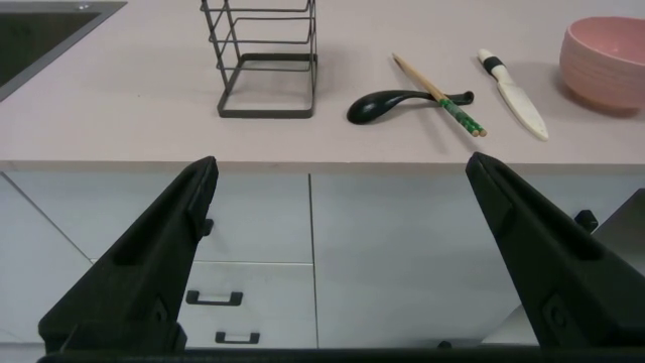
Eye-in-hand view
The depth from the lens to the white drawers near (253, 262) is 52.0 centimetres.
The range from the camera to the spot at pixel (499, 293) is 58.5 centimetres.
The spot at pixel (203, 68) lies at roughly 49.4 centimetres from the camera.
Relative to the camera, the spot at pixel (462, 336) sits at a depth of 75.6 centimetres.
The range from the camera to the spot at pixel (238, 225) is 44.8 centimetres.
